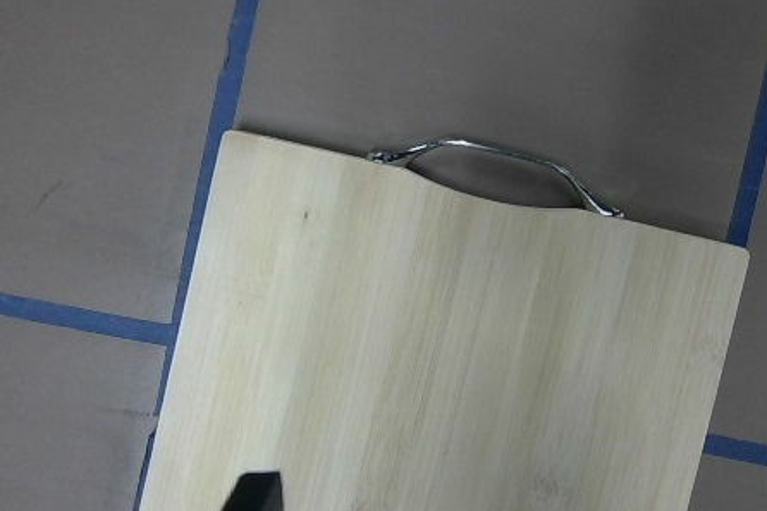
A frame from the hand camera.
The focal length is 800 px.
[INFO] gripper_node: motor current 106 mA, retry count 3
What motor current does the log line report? The log line reports a motor current of 106 mA.
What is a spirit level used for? A spirit level is used to check whether a surface is perfectly horizontal or vertical.
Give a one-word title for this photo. Board
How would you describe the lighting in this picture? Dim and somewhat uneven
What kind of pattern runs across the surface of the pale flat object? It has a straight, streaky grain of light and slightly darker lines.
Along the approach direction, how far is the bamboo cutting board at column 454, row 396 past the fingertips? For the fingertips to be even with the bamboo cutting board at column 454, row 396, the arm must advance 7.6 inches.
